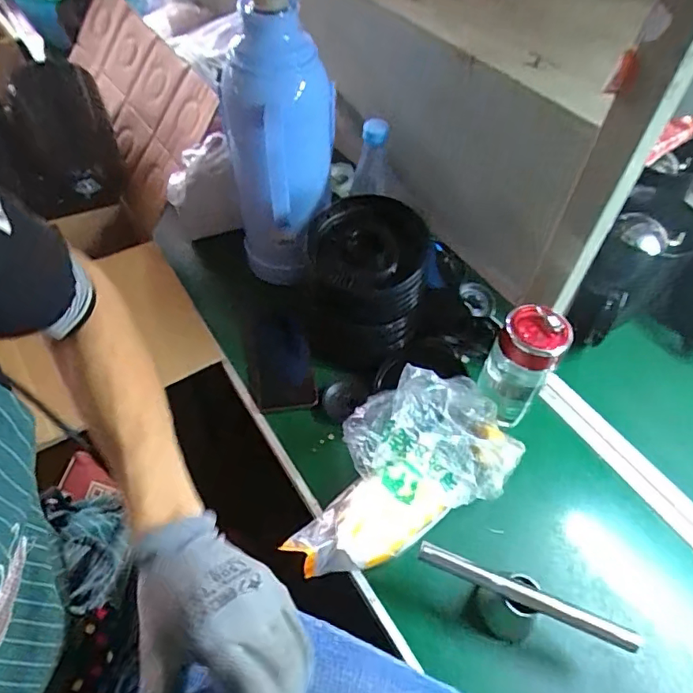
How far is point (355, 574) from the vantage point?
1.731 ft

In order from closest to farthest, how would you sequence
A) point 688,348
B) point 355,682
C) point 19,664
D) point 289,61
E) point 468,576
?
point 19,664 < point 355,682 < point 468,576 < point 289,61 < point 688,348

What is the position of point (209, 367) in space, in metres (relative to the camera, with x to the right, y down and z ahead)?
(-0.182, 0.028, 0.686)

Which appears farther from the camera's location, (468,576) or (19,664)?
(468,576)

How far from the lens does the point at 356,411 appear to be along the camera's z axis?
57.4 cm

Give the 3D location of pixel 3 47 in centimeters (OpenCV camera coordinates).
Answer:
(-68.8, -59.9, 103.3)

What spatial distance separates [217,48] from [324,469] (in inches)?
23.63

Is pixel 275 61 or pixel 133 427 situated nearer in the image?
pixel 133 427

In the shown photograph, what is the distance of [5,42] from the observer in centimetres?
103.5

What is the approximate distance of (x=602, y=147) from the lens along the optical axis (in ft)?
1.60

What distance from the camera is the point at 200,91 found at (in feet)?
2.25

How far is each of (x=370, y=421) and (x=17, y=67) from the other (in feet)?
3.49

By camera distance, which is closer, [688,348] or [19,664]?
[19,664]

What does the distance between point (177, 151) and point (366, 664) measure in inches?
26.13

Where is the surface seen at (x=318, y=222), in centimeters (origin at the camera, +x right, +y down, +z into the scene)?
(-3.3, -14.5, 60.2)

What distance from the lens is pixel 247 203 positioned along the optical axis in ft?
2.30

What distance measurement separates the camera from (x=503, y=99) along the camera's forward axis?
1.826ft

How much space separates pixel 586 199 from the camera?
0.55 metres

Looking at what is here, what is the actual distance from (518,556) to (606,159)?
0.42 m

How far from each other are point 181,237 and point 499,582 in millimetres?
639

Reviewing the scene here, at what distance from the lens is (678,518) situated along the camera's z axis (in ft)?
2.00

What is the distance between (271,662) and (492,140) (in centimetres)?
60.7

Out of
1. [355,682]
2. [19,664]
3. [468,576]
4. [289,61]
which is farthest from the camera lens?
[289,61]
